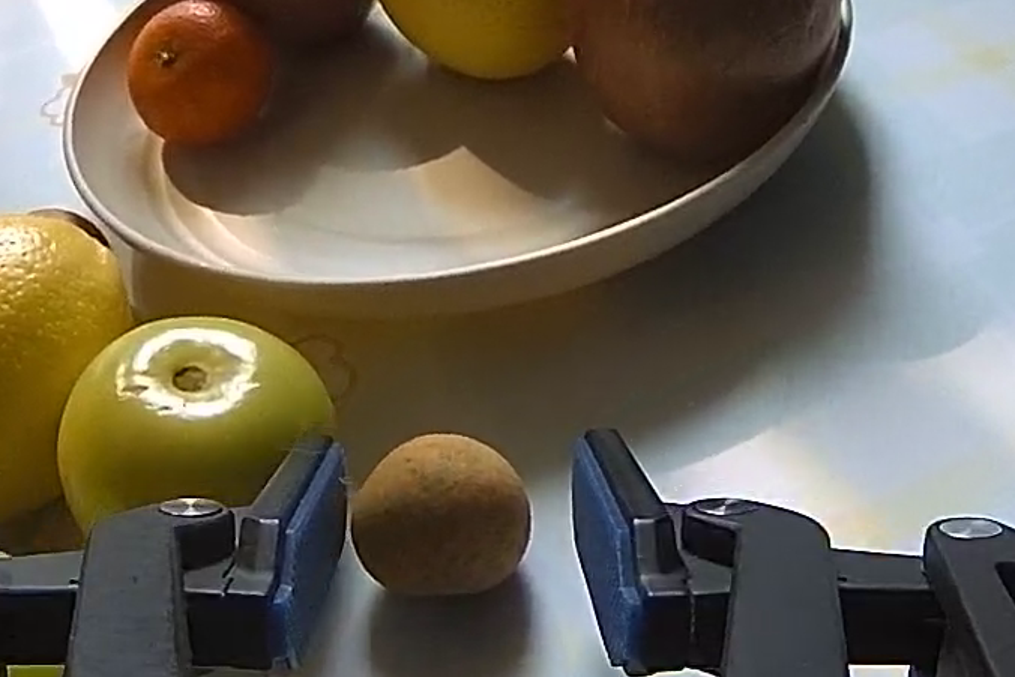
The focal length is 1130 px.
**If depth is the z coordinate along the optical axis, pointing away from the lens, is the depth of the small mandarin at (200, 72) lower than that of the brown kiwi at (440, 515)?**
No

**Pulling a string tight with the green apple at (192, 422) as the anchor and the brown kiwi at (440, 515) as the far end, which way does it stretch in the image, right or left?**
Right

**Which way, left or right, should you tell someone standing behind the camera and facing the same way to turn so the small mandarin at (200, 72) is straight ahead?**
Left

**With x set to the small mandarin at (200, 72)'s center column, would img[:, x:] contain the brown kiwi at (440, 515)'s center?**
Yes

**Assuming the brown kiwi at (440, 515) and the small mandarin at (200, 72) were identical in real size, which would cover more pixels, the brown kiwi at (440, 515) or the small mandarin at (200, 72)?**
The brown kiwi

